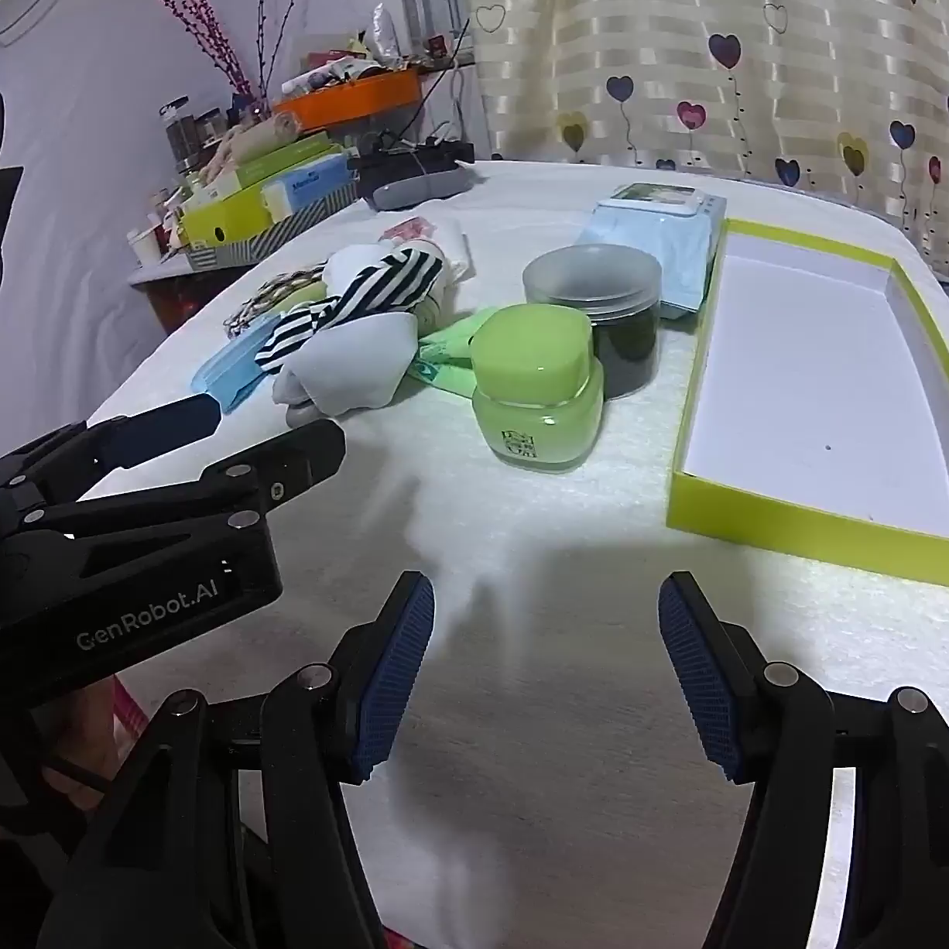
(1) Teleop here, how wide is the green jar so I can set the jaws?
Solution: I'd say 53 mm.
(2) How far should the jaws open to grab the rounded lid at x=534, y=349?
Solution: 47 mm or so.
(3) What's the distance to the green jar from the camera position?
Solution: It's about 180 mm away.
